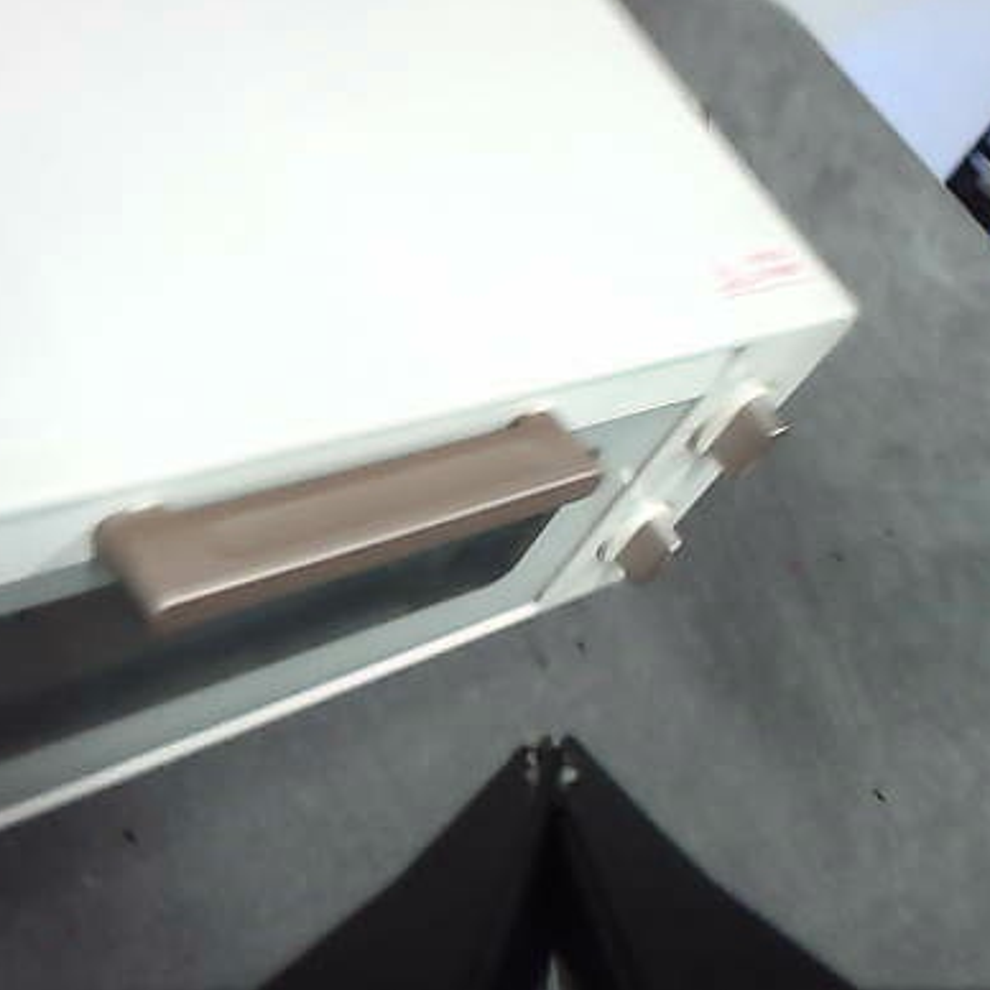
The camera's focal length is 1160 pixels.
Query: In this picture, the oven seen at (225, 310) is left of the gripper or right?
Result: Left.
Query: Tell me the distance between the camera and the oven seen at (225, 310). Round it.
Result: 29 centimetres.
